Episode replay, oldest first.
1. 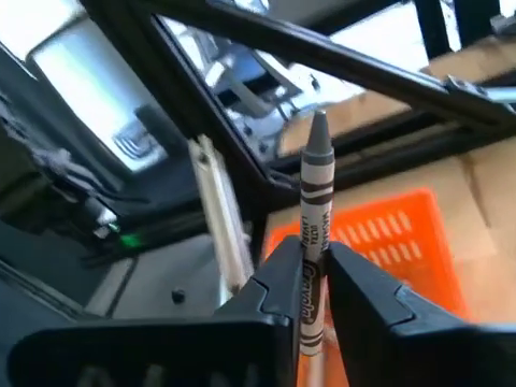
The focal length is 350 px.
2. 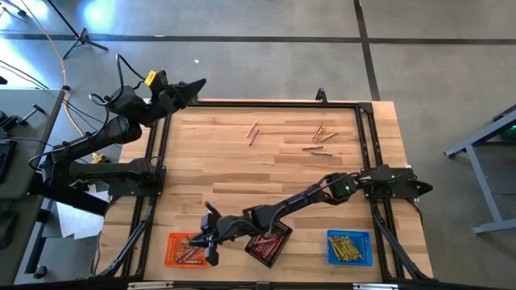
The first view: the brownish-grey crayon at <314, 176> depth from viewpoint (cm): 8.9
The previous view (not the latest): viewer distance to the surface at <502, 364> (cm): 3.5
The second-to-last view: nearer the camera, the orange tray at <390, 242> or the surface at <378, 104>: orange tray at <390, 242>
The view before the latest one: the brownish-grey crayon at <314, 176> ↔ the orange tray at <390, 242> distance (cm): 15.7
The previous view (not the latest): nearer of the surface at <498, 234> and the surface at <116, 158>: surface at <498, 234>
